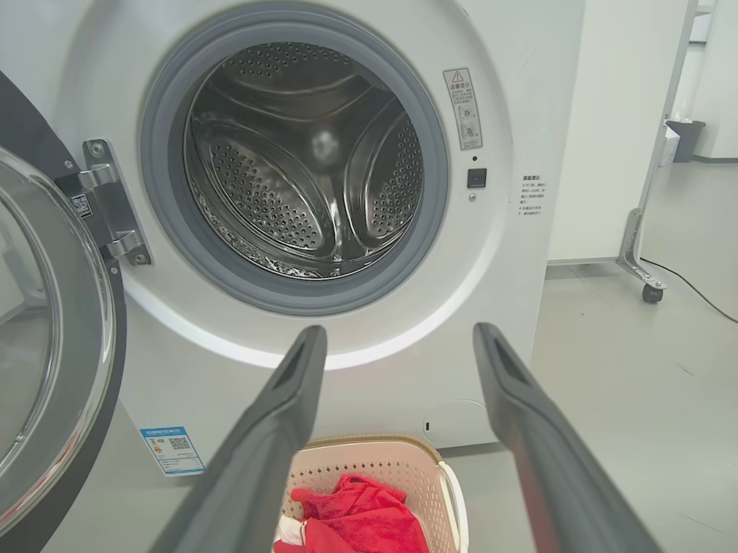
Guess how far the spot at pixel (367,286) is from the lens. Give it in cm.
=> It's roughly 44.3 cm from the lens.
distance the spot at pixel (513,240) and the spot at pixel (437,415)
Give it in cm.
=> About 27.9 cm, straight-line.
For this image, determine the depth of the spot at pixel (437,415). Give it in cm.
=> Roughly 54.1 cm from the viewpoint.
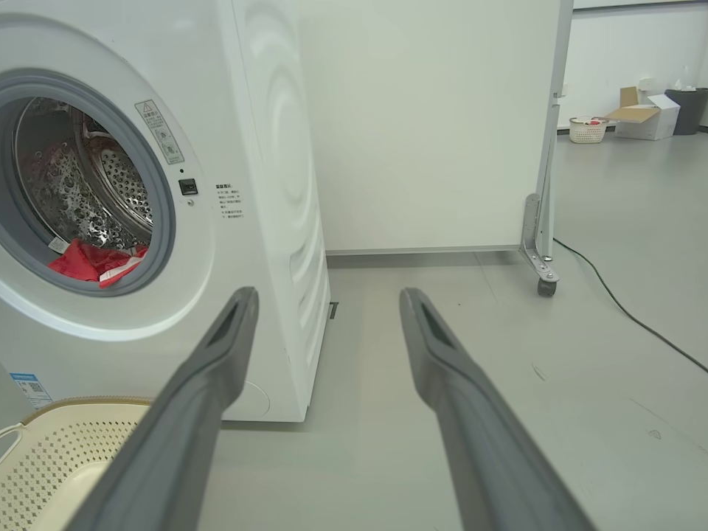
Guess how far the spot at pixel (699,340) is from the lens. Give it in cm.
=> It's roughly 80.4 cm from the lens.
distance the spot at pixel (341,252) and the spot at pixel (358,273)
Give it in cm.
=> About 8.5 cm, straight-line.
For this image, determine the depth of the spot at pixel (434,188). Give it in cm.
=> Roughly 103.3 cm from the viewpoint.
